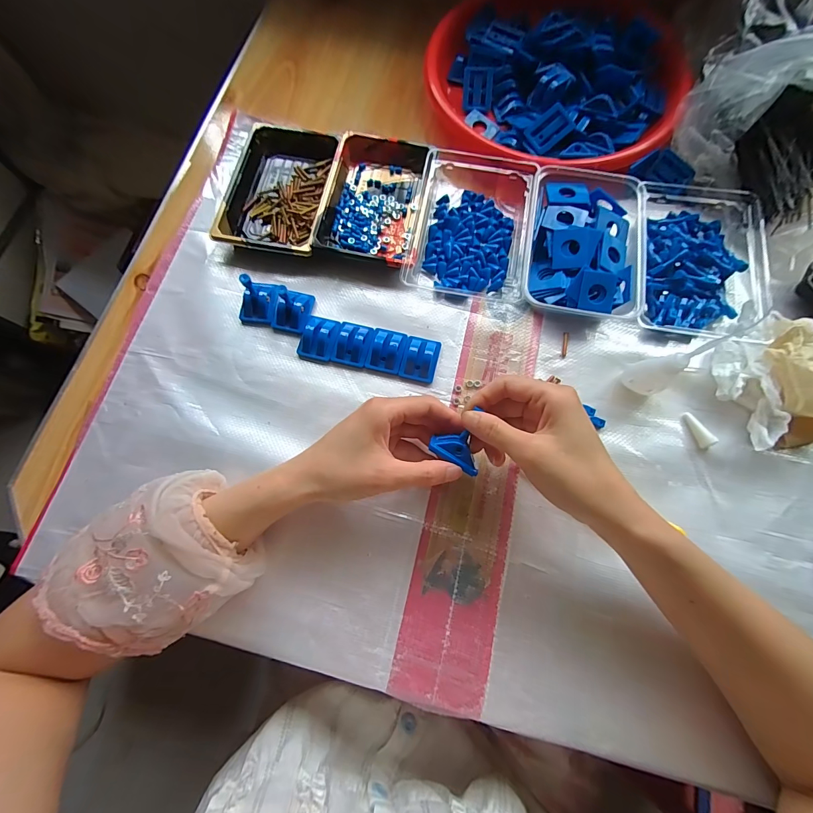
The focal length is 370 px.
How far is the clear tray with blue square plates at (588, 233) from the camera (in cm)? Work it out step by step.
Opposite edges: (582, 171), (582, 315)
Real size ≈ 14.6 cm
Size in the image = 315 - 171 = 144 px
Distance from the camera = focal length · real size / size in the image = 370 · 14.6 / 144 = 37.5 cm
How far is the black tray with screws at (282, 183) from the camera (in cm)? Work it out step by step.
Opposite edges: (289, 128), (258, 249)
Real size ≈ 13.8 cm
Size in the image = √((289 - 258)² + (249 - 128)²) = 125 px
Distance from the camera = focal length · real size / size in the image = 370 · 13.8 / 125 = 40.8 cm
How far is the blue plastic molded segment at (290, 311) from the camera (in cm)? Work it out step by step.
Opposite edges: (298, 292), (285, 333)
Real size ≈ 4.3 cm
Size in the image = √((298 - 285)² + (333 - 292)²) = 43 px
Distance from the camera = focal length · real size / size in the image = 370 · 4.3 / 43 = 37.0 cm
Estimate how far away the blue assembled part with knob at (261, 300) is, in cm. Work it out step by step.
Opposite edges: (246, 274), (246, 325)
Real size ≈ 5.0 cm
Size in the image = 325 - 274 = 51 px
Distance from the camera = focal length · real size / size in the image = 370 · 5.0 / 51 = 36.3 cm
